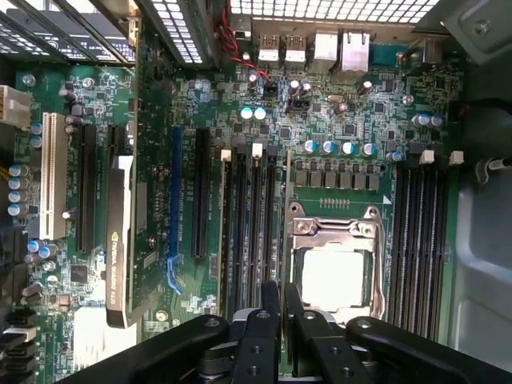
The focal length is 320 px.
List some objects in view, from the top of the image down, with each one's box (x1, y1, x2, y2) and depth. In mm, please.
1. cylindrical capacitor: [248, 74, 258, 90], 213 mm
2. cylindrical capacitor: [288, 80, 300, 96], 212 mm
3. cylindrical capacitor: [357, 81, 373, 96], 215 mm
4. cylindrical capacitor: [58, 88, 77, 103], 215 mm
5. white PCI slot: [40, 113, 68, 240], 209 mm
6. cylindrical capacitor: [411, 114, 430, 128], 219 mm
7. black RAM slot: [75, 126, 97, 254], 216 mm
8. blue PCIe slot: [166, 126, 182, 294], 218 mm
9. black RAM slot: [192, 129, 210, 259], 221 mm
10. cylindrical capacitor: [30, 135, 42, 149], 215 mm
11. cylindrical capacitor: [322, 141, 335, 154], 218 mm
12. cylindrical capacitor: [341, 142, 355, 155], 218 mm
13. cylindrical capacitor: [361, 143, 376, 157], 218 mm
14. cylindrical capacitor: [9, 164, 30, 177], 216 mm
15. cylindrical capacitor: [8, 178, 30, 190], 215 mm
16. cylindrical capacitor: [8, 190, 29, 203], 216 mm
17. cylindrical capacitor: [7, 203, 29, 217], 216 mm
18. cylindrical capacitor: [27, 239, 46, 254], 217 mm
19. cylindrical capacitor: [38, 243, 58, 258], 220 mm
20. cylindrical capacitor: [22, 282, 43, 297], 220 mm

